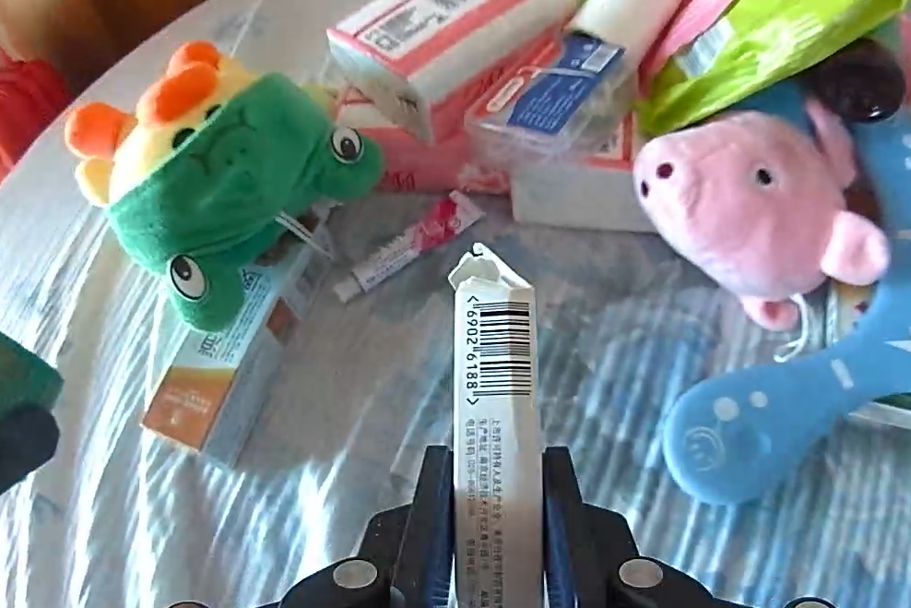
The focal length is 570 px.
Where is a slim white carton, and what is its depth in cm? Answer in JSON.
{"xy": [497, 424], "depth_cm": 10.6}
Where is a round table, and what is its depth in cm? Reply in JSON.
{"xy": [831, 554], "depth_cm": 20.1}
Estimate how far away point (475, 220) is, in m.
0.321
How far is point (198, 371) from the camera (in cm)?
25.2
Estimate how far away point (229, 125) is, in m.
0.223
